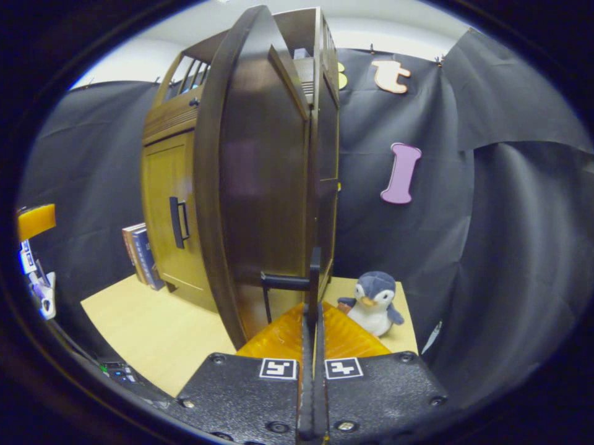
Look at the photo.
<question>What distance is point column 437, row 346 from the camera at (m)? Format: JSON</question>
<answer>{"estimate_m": 0.588}</answer>
<question>How far back from the lens is point column 436, row 320 (m)? Format: JSON</question>
<answer>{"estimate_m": 0.738}</answer>
<question>How far away from the viewer does point column 396, row 322 sit (m)? Format: JSON</question>
<answer>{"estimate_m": 0.367}</answer>
<question>Please compute the straight-line distance between point column 437, row 346 and point column 351, row 156. (in m) Format: JSON</question>
<answer>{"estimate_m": 1.126}</answer>
<question>Next, the distance between point column 206, row 212 and point column 231, row 139. (in m) Format: JSON</question>
<answer>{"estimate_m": 0.046}</answer>
<question>Need depth of point column 351, row 156 from the camera. (in m) Format: JSON</question>
<answer>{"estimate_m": 0.791}</answer>
<question>How distant is point column 436, row 320 from point column 174, row 268 (m)? Format: JSON</question>
<answer>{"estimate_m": 1.233}</answer>
